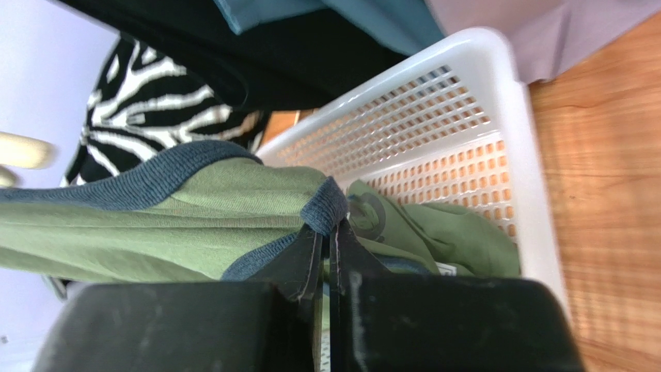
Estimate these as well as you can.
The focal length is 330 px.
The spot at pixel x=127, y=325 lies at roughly 1.2 inches from the camera.
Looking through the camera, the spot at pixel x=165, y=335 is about 1.2 inches away.
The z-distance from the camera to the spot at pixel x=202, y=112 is 24.7 inches.
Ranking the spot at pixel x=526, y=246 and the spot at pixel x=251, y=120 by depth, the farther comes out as the spot at pixel x=251, y=120.
